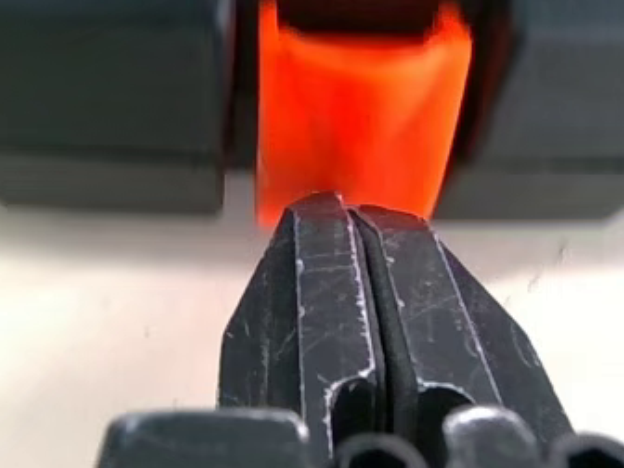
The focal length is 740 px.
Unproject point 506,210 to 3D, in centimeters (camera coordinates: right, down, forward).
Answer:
(3.6, -0.5, 13.6)

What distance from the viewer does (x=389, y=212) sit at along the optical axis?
100 mm

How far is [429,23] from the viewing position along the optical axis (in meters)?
0.099

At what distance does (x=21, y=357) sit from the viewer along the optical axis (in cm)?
12.3

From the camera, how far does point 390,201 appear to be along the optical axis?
11.0 cm

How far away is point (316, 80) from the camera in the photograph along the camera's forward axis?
9.3 centimetres

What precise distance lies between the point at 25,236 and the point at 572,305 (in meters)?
0.103

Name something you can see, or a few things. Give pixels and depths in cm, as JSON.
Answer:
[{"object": "latch", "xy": [361, 101], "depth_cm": 9.5}]

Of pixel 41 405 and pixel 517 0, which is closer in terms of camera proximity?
pixel 517 0

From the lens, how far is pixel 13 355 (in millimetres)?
123

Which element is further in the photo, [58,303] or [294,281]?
[58,303]

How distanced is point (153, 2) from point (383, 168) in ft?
0.128

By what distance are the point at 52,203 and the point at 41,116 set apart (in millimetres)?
27

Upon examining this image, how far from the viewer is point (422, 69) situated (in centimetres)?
9.3

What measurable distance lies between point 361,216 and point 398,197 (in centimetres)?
1.4

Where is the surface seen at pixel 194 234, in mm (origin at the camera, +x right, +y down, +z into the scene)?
(-22, 0, 137)

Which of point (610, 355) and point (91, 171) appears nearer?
point (91, 171)

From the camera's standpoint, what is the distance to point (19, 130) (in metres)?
0.109
